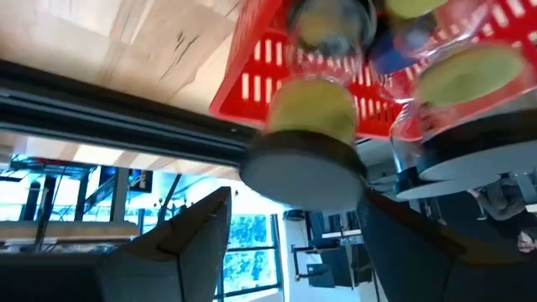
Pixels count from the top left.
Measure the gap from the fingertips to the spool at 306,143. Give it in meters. Something like 0.028 m.
